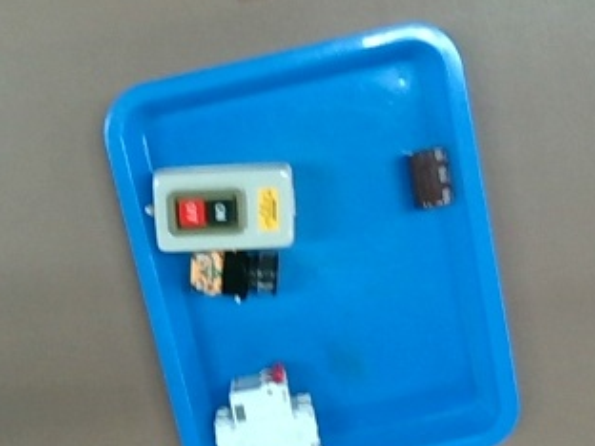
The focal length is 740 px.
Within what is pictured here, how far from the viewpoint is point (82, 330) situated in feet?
1.905

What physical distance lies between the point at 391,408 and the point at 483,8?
0.319 meters

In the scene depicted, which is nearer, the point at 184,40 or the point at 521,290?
the point at 184,40

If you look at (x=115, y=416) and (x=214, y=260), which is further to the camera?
(x=115, y=416)

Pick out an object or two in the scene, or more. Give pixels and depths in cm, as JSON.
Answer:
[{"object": "switch box", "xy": [224, 208], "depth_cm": 52.0}, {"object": "blue tray", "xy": [473, 330], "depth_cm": 58.8}]

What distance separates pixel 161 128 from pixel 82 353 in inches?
7.54

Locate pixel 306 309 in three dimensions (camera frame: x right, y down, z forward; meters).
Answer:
(0.006, 0.069, 0.588)

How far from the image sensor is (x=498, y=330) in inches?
22.36

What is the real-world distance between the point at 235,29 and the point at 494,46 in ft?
0.635

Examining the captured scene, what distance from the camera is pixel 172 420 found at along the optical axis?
23.43 inches

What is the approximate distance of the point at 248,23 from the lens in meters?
0.555

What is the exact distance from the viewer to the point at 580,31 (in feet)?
1.868

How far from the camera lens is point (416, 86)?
56.7 cm

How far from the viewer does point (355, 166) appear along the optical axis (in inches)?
22.60

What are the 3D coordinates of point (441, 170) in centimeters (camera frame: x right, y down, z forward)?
(10.4, -3.8, 55.1)

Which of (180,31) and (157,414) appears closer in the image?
(180,31)

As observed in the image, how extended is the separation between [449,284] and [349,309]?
80 mm

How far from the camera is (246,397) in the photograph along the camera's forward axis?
1.829 ft
